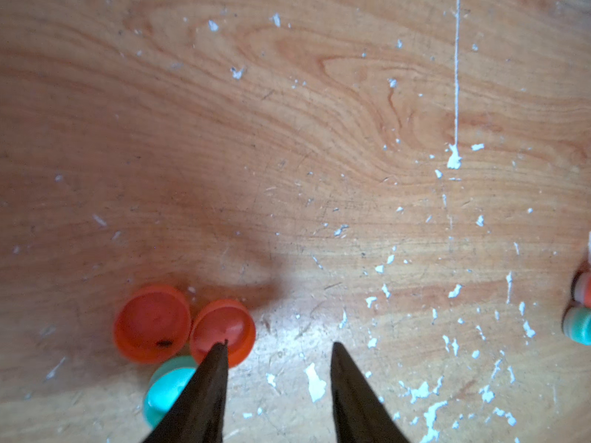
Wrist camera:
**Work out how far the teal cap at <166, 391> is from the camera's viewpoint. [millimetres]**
95 mm from the camera.

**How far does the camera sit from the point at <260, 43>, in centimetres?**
Close to 10.1 cm.

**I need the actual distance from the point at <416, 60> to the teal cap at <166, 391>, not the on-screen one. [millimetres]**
~185 mm

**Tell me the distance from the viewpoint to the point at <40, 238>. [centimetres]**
Estimated at 7.8 cm.

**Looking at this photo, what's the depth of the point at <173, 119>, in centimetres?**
Estimated at 9.1 cm.

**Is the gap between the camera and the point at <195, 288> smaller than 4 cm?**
No.

